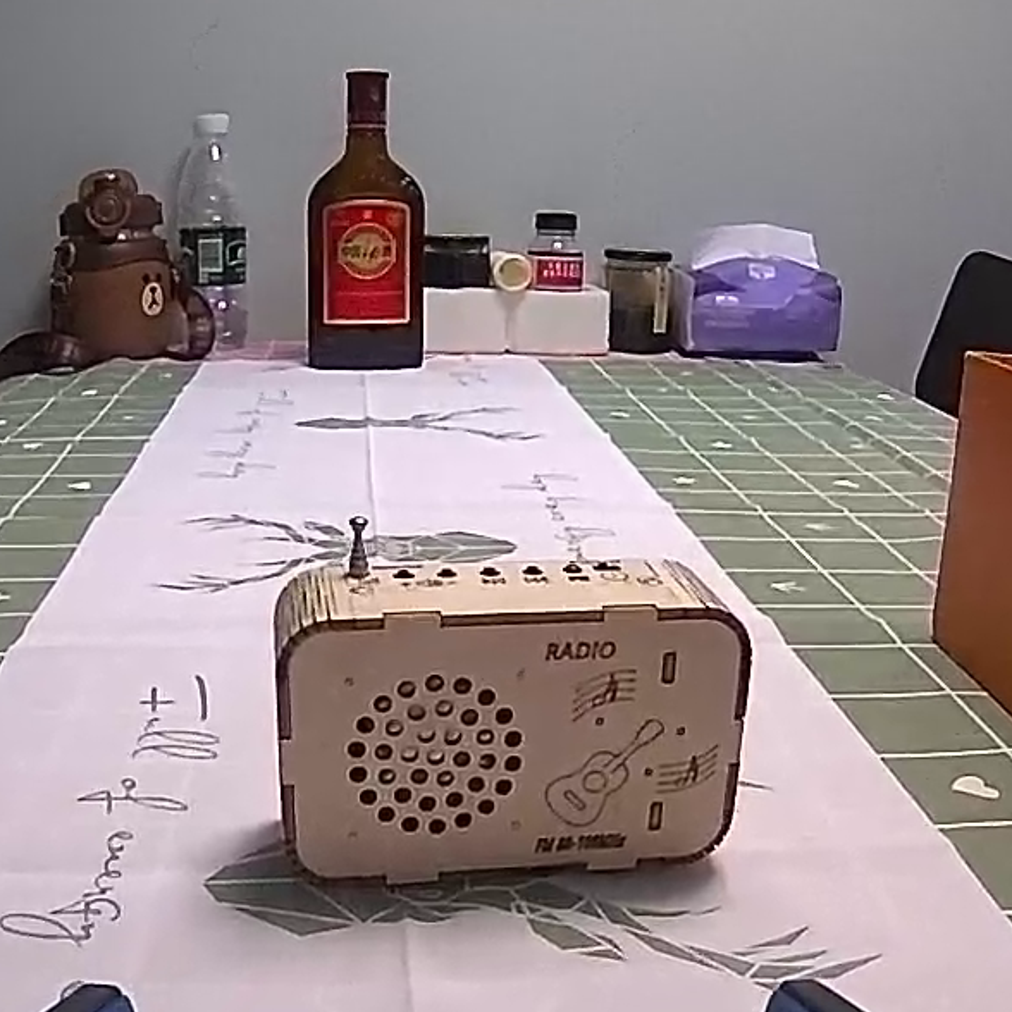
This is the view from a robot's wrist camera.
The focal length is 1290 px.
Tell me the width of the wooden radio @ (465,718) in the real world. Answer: 7.7 centimeters
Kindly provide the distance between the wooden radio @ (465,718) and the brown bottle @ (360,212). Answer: Estimated: 80.4 centimeters.
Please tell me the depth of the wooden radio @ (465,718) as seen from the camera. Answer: Around 30.8 centimeters.
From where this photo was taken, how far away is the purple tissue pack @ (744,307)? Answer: Roughly 113.4 centimeters from the viewpoint.
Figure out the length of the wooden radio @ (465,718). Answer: Maybe 11.4 centimeters.
